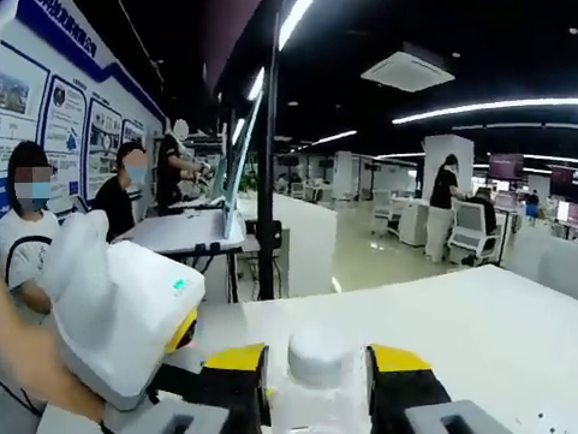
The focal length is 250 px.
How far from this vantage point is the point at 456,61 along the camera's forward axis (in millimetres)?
2140

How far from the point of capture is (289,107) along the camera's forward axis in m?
4.857

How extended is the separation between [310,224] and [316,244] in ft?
0.550

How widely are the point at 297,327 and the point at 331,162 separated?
16.087ft

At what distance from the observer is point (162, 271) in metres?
0.102

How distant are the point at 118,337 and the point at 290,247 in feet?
6.063

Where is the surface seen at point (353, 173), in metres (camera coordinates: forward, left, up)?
(4.967, -1.301, 0.891)

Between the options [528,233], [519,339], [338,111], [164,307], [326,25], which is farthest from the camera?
[338,111]

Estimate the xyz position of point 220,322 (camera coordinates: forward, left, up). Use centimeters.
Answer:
(41.6, 12.7, -18.7)

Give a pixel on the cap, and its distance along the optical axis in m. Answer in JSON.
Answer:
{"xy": [315, 355], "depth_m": 0.098}

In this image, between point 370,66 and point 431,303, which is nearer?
point 431,303

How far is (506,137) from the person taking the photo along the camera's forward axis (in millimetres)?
3464

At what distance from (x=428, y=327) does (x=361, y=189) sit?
4785 mm

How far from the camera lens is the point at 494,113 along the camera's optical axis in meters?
3.202

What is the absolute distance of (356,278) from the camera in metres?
2.496

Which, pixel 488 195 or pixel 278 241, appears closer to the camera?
pixel 278 241

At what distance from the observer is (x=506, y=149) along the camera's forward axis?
356.9 centimetres

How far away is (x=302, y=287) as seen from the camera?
1.982m
